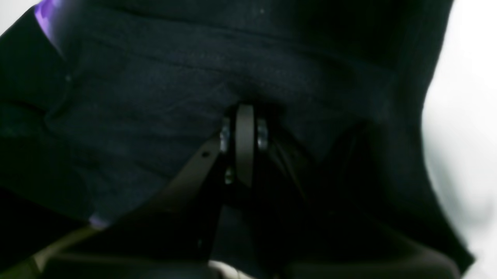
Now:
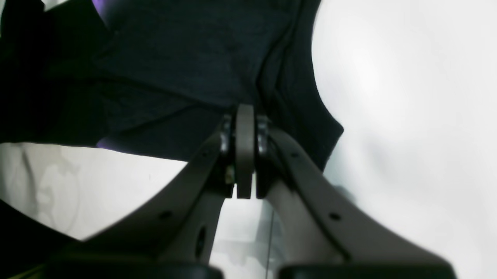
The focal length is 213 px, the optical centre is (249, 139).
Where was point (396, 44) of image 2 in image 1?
out of view
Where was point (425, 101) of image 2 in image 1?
out of view
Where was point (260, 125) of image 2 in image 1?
on the gripper
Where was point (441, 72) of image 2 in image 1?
out of view
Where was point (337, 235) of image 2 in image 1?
on the gripper
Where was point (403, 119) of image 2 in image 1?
out of view
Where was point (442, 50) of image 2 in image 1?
out of view
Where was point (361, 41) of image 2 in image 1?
out of view
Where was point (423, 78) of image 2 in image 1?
out of view
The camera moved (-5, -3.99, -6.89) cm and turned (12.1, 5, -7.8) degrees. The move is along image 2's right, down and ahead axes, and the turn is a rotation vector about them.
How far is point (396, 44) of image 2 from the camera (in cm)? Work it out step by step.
Match in image 1: out of view, so can't triangulate
Depth by eye ~ 16.2 cm
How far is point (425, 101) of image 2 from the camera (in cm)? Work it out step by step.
Match in image 1: out of view, so can't triangulate
Depth by eye ~ 15.8 cm
